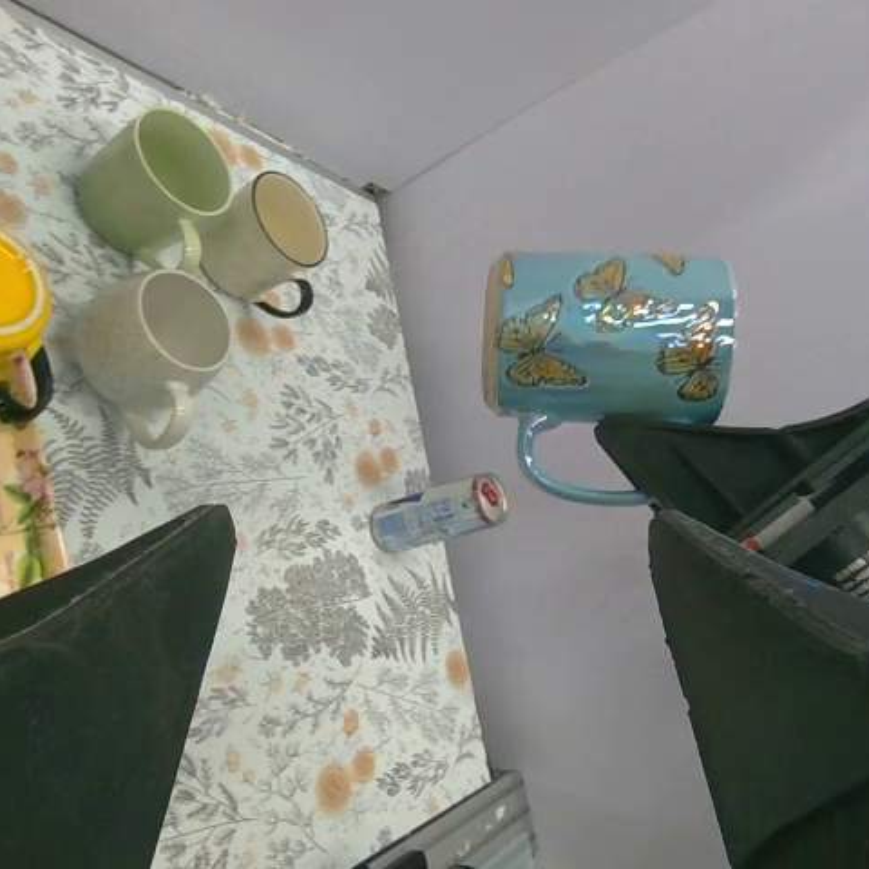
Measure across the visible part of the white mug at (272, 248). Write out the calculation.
Real span ≈ 11.2 cm
Opposite edges: (229, 292), (316, 205)
Span in the image = sqrt((316 - 229)^2 + (292 - 205)^2) = 123 px
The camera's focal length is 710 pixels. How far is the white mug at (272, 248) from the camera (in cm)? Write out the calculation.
Depth = focal length * real span / span in the image = 710 * 11.2 / 123 = 64.7 cm
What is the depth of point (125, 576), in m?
0.103
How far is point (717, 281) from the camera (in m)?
0.331
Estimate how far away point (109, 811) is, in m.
0.098
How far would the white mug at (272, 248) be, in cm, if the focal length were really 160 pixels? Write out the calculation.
Depth = focal length * real span / span in the image = 160 * 11.2 / 123 = 14.6 cm
